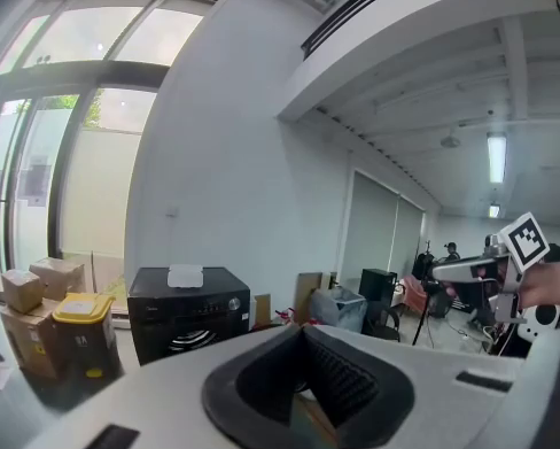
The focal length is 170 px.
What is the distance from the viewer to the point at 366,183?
9.238 ft

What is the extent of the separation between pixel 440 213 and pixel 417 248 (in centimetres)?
179.4

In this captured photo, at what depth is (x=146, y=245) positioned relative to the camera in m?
1.292

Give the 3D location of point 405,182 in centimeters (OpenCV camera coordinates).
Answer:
(261.8, -96.1, 310.1)

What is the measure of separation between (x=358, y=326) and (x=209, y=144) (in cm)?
258.7

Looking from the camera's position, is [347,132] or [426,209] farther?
[426,209]

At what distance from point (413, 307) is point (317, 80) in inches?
165.56

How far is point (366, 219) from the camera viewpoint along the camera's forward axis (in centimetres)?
282.7

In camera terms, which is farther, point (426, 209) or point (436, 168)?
point (426, 209)

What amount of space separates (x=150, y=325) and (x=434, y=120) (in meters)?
2.880

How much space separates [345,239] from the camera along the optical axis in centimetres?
233.7

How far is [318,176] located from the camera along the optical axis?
6.883ft

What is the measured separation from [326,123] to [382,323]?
291.9 cm

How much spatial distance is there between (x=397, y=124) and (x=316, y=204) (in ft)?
4.805

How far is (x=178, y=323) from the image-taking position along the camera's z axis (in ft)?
2.271

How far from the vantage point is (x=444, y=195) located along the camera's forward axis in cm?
347.8

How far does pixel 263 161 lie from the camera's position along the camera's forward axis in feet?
5.762

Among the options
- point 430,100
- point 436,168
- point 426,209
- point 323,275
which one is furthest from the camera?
point 426,209

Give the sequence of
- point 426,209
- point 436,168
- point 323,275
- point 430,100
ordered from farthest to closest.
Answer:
point 426,209
point 436,168
point 323,275
point 430,100

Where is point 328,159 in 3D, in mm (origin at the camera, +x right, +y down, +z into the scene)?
(620, -868, 2168)

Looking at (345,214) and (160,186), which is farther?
(345,214)

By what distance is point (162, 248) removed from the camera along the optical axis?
1353 mm

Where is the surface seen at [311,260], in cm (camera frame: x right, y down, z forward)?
(38.6, 43.9, 209.0)
